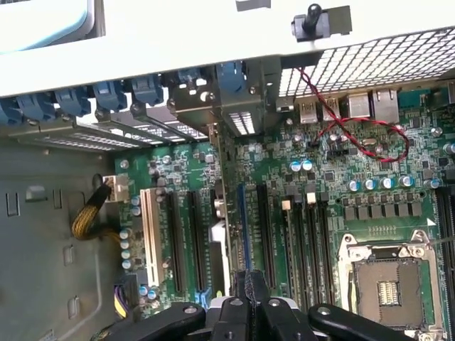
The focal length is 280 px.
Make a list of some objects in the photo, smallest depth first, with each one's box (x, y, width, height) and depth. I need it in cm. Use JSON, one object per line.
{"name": "blue plastic clip", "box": [216, 61, 30, 33], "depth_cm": 12.6}
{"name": "blue plastic clip", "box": [132, 75, 32, 32], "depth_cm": 13.2}
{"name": "blue plastic clip", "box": [177, 68, 24, 15], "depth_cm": 13.4}
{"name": "blue plastic clip", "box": [93, 81, 34, 31], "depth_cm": 13.5}
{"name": "blue plastic clip", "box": [55, 87, 36, 30], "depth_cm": 13.8}
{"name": "blue plastic clip", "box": [17, 93, 38, 28], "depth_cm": 13.9}
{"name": "black yellow cable bundle", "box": [72, 182, 48, 60], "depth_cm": 19.7}
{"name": "black memory slot", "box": [436, 187, 19, 149], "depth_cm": 22.2}
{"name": "black memory slot", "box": [318, 202, 17, 102], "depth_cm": 23.0}
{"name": "green motherboard", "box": [116, 89, 339, 251], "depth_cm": 23.4}
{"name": "black memory slot", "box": [305, 205, 18, 99], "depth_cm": 23.5}
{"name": "black memory slot", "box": [257, 184, 20, 104], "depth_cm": 23.7}
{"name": "black memory slot", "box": [293, 202, 19, 110], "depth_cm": 23.8}
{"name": "blue plastic clip", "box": [200, 288, 12, 22], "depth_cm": 24.3}
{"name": "black memory slot", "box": [187, 191, 20, 100], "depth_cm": 24.5}
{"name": "beige expansion slot", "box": [140, 189, 24, 98], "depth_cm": 24.6}
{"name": "black memory slot", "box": [166, 192, 20, 101], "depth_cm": 24.8}
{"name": "blue capacitor", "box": [147, 290, 10, 10], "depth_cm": 25.2}
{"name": "blue capacitor", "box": [139, 286, 10, 10], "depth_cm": 25.3}

